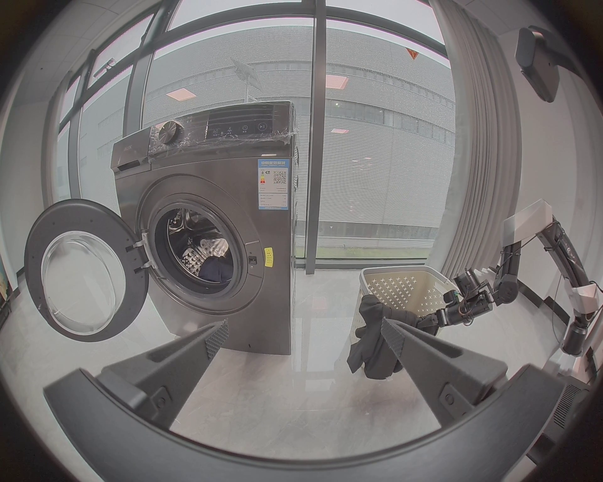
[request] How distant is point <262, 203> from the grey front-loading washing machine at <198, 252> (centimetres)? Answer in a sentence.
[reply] A straight line from the grey front-loading washing machine at <198, 252> to point <262, 203> would be 37.2 centimetres long.
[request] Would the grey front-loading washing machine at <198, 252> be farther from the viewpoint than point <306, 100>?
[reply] No
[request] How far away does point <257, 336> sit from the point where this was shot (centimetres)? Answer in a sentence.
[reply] From the lens, point <257, 336> is about 52.8 centimetres away.
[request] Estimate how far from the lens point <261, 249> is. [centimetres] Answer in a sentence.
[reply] The distance from the camera to point <261, 249> is 39.4 centimetres.
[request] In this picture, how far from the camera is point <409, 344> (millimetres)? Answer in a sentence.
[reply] In camera coordinates, point <409, 344> has a depth of 65 millimetres.
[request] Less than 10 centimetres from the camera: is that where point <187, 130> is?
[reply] No
